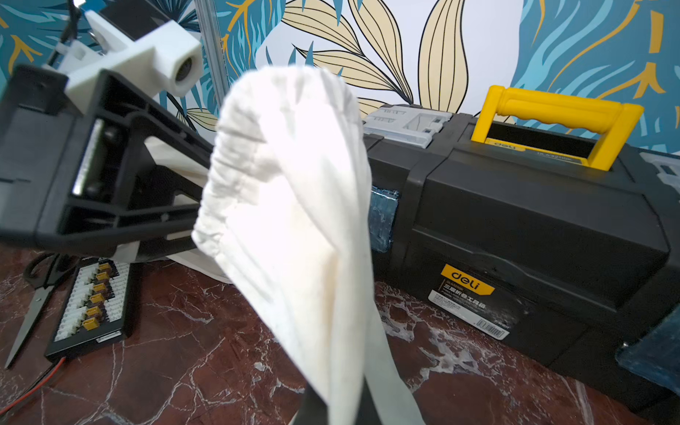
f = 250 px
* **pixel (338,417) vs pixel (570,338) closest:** pixel (338,417)
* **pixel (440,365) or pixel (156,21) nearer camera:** pixel (156,21)
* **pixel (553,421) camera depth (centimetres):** 24
